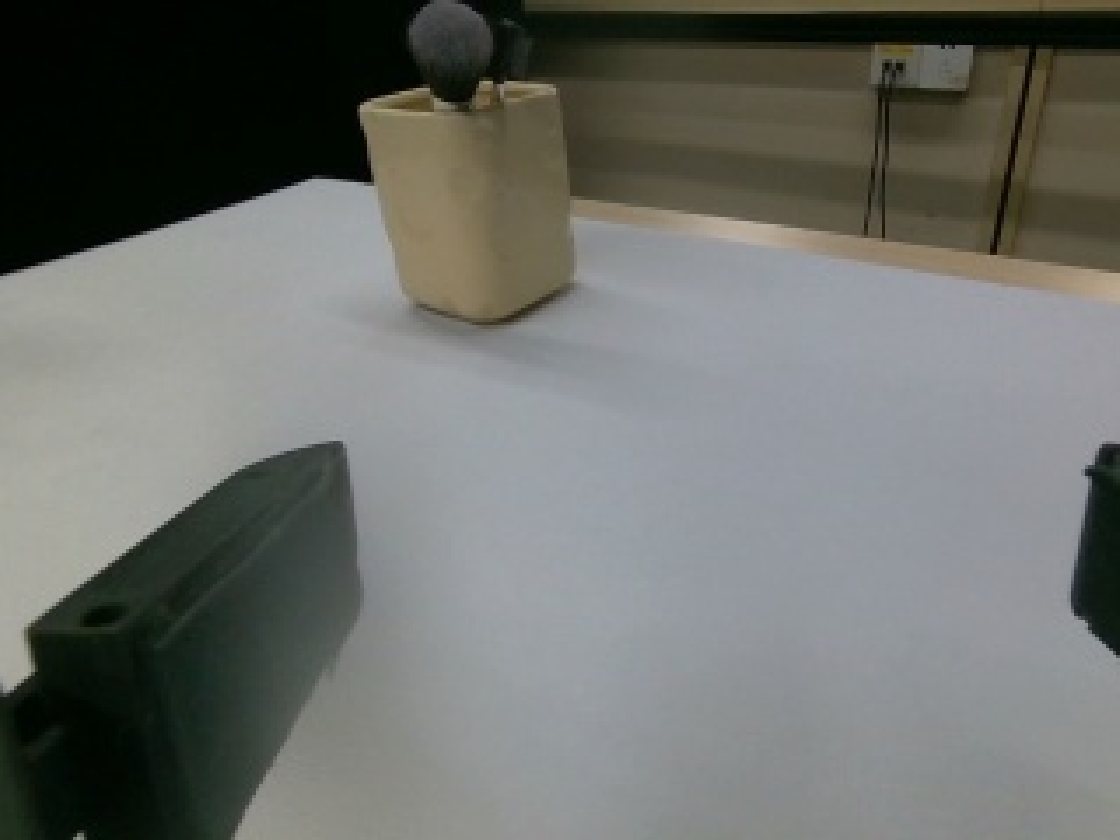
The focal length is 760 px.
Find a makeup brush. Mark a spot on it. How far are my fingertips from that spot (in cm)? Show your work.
Where the fingertips would meet: at (706, 462), depth ≈ 11.2 cm
Makeup brush: at (449, 36), depth ≈ 31.2 cm
Ahead = object depth − fingertip depth = 31.2 − 11.2 = 20.0 cm
Right of the fingertips ≈ -9.0 cm
Down from the fingertips ≈ -16.4 cm
Straight-line distance = √(ahead² + right² + down²) = √(20.0² + (-9.0)² + (-16.4)²) = 27.4 cm
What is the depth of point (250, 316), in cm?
43.6
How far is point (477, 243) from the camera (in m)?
0.374
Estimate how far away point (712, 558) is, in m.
0.246
